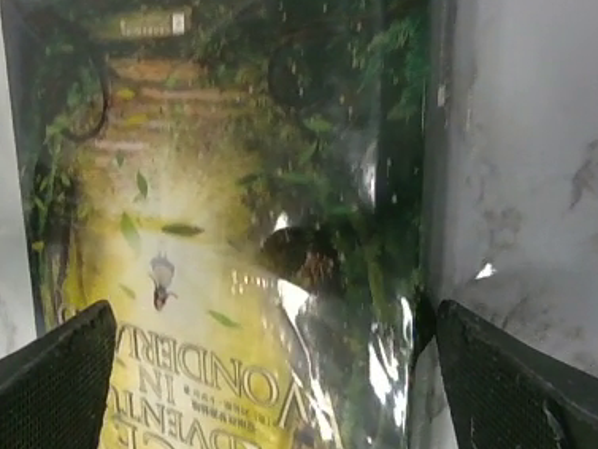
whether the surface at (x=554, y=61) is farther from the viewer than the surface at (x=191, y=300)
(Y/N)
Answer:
N
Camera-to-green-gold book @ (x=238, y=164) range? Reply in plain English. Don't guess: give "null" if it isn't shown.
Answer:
The green-gold book @ (x=238, y=164) lies at roughly 15.7 cm from the camera.
